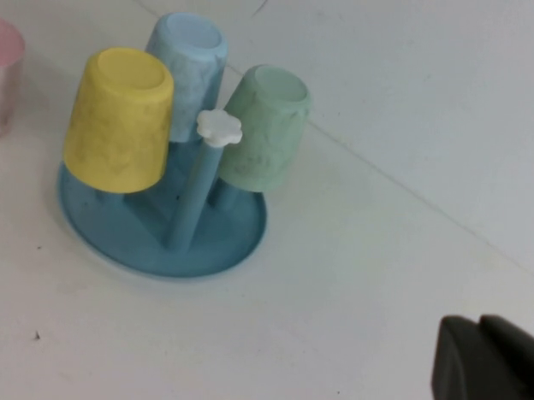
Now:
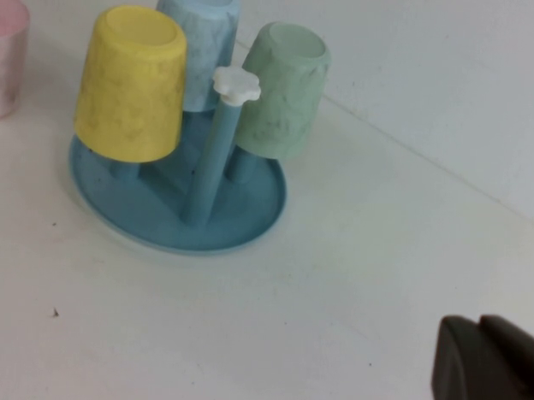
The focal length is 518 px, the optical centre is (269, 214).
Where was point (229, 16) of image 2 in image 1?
[217, 58]
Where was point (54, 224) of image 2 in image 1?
[39, 247]
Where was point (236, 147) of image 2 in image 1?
[219, 178]
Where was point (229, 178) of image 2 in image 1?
[212, 204]
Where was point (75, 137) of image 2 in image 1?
[63, 165]
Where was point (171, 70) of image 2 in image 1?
[157, 111]
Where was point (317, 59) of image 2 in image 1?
[298, 103]
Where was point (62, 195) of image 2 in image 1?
[49, 218]
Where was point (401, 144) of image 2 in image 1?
[382, 174]
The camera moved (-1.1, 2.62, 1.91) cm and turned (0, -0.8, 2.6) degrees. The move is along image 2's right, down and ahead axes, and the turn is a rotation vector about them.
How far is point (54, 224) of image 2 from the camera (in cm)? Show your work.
In image 1: (39, 247)
Lens distortion: small
Without the rotation = (39, 247) rotated by (0, 0.8, -2.6) degrees = (49, 257)
Shift in y = 257 - 224 = 33 px
Pixels from centre = 257 - 214 = 43 px
Depth = (focal length · move down - pixels from centre · move ahead) / shift = (518 · 2.62 - 43 · 1.91) / 33 = (1357.16 - 82.13) / 33 = 1275.03 / 33 = 38.6 cm
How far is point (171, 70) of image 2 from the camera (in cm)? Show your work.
In image 1: (157, 111)
Lens distortion: small
Without the rotation = (157, 111) rotated by (0, 0.8, -2.6) degrees = (160, 116)
Shift in y = 116 - 70 = 46 px
Pixels from centre = 116 - 214 = -98 px
Depth = (focal length · move down - pixels from centre · move ahead) / shift = (518 · 2.62 - (-98) · 1.91) / 46 = (1357.16 - (-187.18)) / 46 = 1544.34 / 46 = 33.6 cm
